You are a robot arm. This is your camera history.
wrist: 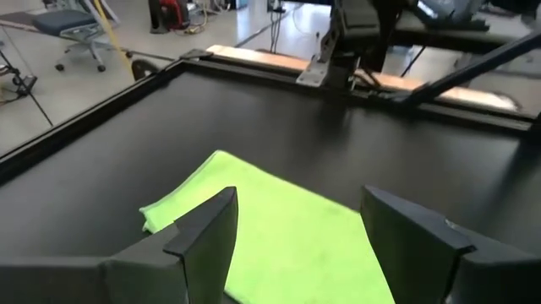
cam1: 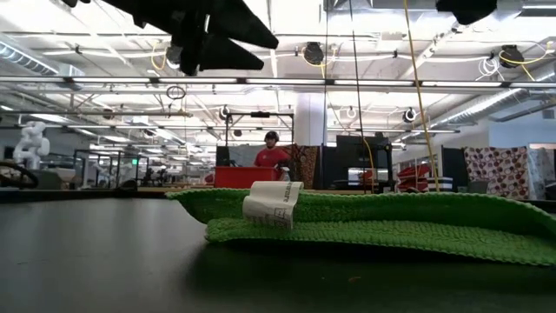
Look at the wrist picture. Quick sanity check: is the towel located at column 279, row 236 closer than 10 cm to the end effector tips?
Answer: No.
